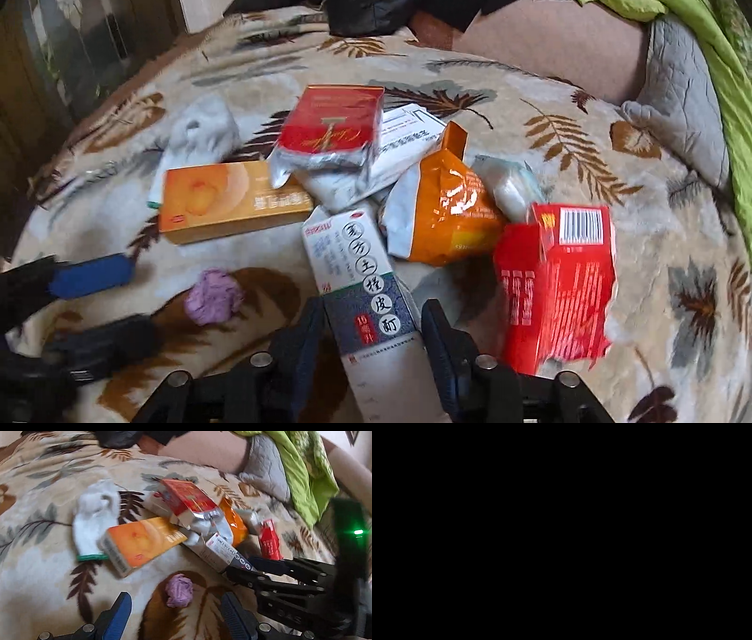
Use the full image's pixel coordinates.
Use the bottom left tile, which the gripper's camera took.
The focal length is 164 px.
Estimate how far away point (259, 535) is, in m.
0.226
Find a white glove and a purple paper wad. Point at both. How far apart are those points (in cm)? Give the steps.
White glove: at (95, 518), depth ≈ 15.8 cm
Purple paper wad: at (179, 594), depth ≈ 15.3 cm
Difference in the image plane ≈ 11.7 cm
Depth difference = 15.8 - 15.3 = 0.5 cm
Total distance = √(difference in the image plane² + depth difference²) = √(11.7² + 0.5²) = 11.7 cm
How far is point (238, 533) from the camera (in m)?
0.230
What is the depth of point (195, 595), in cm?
18.0
